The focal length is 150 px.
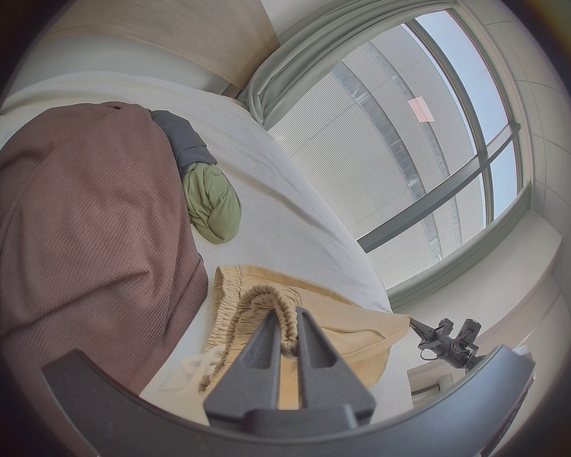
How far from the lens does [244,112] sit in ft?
2.44

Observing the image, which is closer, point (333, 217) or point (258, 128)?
point (258, 128)

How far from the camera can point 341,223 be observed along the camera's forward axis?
3.857 feet

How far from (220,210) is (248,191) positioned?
159 millimetres

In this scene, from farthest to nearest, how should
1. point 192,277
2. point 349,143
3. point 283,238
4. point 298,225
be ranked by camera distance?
point 349,143, point 298,225, point 283,238, point 192,277

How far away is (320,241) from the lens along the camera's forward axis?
0.53 meters

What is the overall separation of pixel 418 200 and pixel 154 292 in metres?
1.71

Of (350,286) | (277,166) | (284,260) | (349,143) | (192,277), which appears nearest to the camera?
(192,277)

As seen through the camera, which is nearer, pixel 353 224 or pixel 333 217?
pixel 333 217

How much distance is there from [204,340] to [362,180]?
1338 mm

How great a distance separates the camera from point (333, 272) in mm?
472

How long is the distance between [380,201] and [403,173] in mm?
313

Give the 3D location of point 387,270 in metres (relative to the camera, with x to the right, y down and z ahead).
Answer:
(1.092, 0.447, 1.435)

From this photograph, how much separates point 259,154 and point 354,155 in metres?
0.85

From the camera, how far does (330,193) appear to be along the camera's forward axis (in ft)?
4.12

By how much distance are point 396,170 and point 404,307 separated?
160.1 cm

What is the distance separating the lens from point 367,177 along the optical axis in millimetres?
1121

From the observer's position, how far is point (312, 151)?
1.09m

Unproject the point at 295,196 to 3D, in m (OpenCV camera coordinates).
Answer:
(0.036, -0.121, 0.569)

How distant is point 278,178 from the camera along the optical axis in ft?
1.80

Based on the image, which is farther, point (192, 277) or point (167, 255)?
point (192, 277)

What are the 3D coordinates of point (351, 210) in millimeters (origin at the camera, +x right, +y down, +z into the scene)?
(586, -166, 1300)

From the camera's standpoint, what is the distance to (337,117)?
3.038ft
